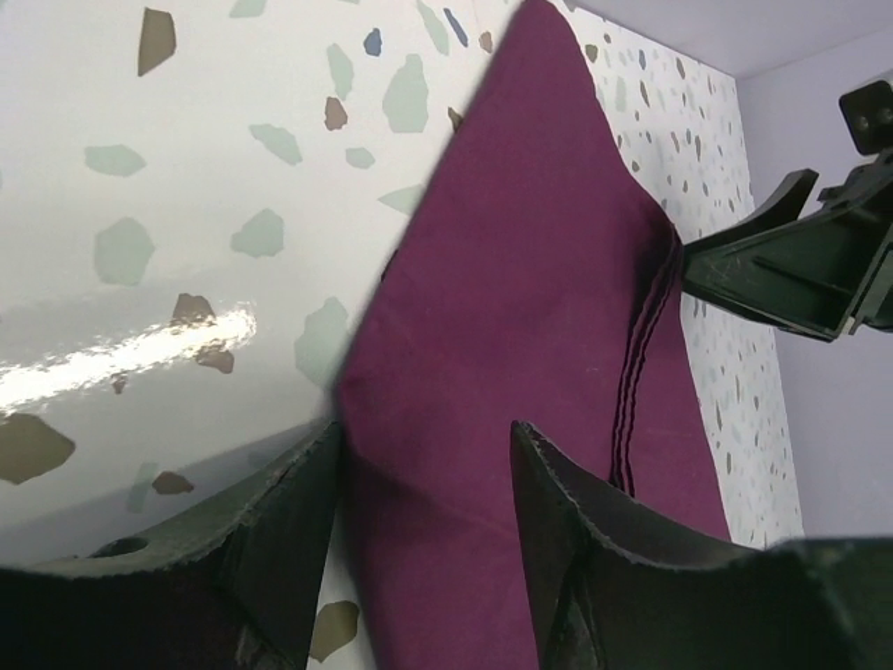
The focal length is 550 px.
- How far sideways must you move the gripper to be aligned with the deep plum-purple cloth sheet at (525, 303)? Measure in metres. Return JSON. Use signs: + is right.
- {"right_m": 0.038}
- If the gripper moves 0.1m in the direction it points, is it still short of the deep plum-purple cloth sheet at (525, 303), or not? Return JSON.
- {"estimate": false}
